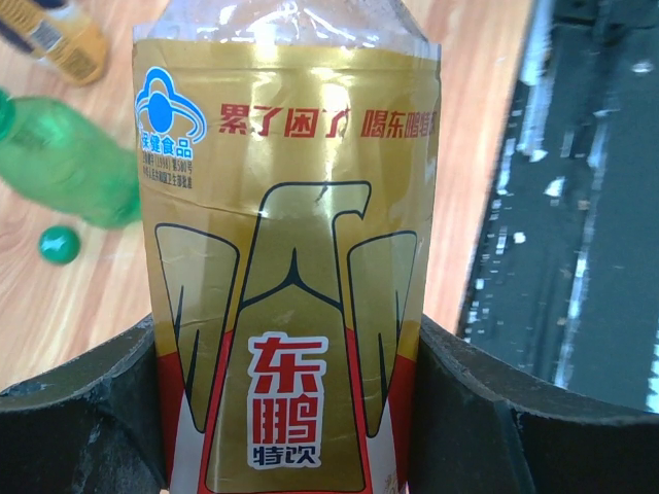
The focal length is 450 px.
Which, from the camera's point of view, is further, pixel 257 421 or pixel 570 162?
pixel 570 162

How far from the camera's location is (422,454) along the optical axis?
0.338 feet

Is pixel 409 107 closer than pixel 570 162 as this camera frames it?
Yes

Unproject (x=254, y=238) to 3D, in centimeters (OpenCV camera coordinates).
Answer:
(-1.3, -0.2, 7.7)

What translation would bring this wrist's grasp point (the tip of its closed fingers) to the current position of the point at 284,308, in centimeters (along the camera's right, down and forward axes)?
(0.4, -0.8, -6.8)

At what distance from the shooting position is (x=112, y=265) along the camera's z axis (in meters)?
0.333

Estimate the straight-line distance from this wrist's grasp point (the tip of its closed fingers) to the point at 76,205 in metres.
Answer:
0.189

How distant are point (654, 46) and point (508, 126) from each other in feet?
0.379

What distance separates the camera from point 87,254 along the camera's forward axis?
0.336 meters

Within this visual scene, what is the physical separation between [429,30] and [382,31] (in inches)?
12.10

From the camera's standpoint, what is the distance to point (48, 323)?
1.076 ft

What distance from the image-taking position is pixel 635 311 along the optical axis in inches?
12.01

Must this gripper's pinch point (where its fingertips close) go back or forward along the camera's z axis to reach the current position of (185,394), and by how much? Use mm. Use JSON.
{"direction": "back", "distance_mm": 61}

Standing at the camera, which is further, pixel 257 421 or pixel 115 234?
pixel 115 234

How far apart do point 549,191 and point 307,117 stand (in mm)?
297

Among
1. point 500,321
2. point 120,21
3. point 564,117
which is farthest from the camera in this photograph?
point 120,21

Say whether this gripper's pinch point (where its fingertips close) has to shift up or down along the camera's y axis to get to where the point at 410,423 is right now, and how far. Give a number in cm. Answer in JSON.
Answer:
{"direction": "down", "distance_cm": 2.3}

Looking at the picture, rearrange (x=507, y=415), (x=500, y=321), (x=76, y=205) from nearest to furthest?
(x=507, y=415)
(x=76, y=205)
(x=500, y=321)

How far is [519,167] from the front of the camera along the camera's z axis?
1.079ft

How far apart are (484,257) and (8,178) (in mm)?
297

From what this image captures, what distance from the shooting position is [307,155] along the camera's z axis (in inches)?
2.94

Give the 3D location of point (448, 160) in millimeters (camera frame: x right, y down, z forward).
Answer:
(86, -63, 332)

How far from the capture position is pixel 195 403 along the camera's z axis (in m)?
0.087

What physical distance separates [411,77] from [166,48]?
1.70 inches

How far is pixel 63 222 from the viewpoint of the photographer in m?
0.341

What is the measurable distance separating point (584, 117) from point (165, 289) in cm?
34.0

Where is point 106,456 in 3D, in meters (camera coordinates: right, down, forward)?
(-0.036, 0.034, 0.068)
